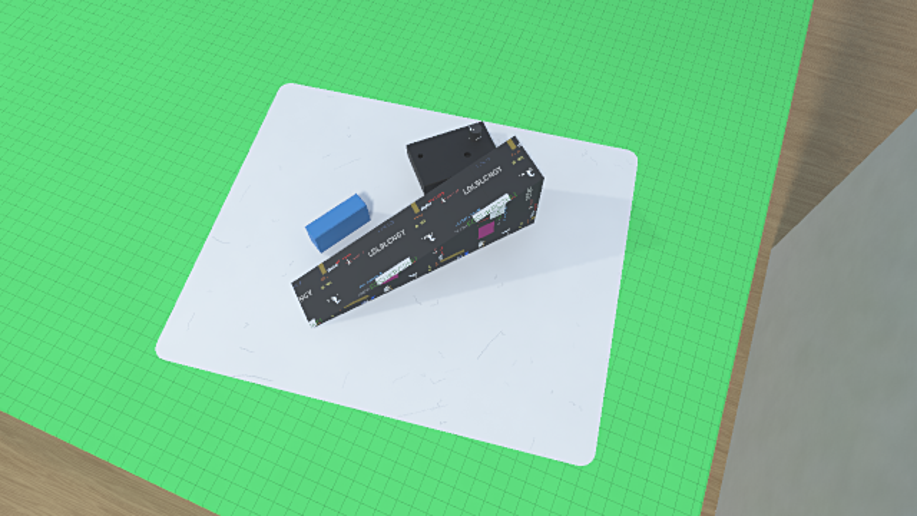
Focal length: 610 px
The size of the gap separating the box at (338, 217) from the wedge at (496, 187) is 13 millimeters.
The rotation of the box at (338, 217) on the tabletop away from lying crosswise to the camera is 39°.
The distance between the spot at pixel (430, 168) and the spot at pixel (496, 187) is 82 millimeters.
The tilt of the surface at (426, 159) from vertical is 88°.
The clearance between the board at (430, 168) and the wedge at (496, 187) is 14 millimeters.
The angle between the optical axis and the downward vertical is 26°.
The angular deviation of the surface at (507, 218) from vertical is 0°.
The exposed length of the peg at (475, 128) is 12 millimeters.
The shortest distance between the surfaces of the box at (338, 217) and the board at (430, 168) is 51 millimeters.
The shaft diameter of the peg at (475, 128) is 11 millimeters.
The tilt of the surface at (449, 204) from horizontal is 19°.
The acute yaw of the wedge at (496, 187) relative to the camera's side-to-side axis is 28°.
